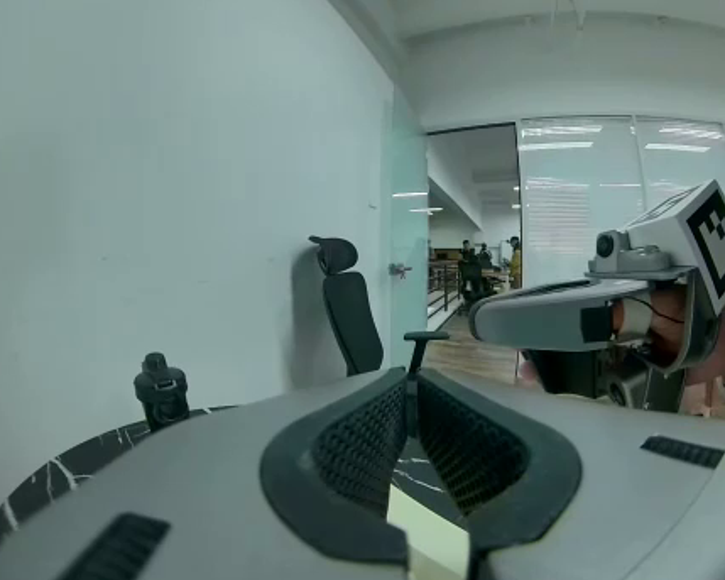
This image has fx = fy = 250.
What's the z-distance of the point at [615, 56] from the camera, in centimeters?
about 94.7 cm

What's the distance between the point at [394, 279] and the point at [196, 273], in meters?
about 1.404 m

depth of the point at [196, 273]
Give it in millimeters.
about 771 mm

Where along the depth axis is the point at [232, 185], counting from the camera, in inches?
about 32.8 in

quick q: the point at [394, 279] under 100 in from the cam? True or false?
true

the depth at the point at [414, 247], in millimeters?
about 2185 mm

